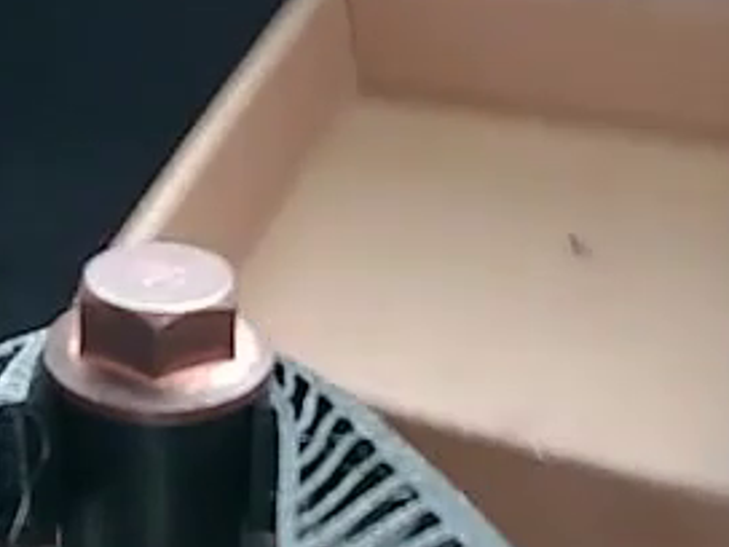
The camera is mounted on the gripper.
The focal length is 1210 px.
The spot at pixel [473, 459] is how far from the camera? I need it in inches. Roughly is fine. 9
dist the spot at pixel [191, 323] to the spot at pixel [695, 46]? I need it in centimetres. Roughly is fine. 25
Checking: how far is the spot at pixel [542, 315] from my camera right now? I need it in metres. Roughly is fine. 0.29
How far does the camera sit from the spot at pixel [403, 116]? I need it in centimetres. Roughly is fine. 35
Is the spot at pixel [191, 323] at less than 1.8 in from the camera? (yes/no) No.
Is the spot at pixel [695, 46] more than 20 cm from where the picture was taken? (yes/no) Yes.
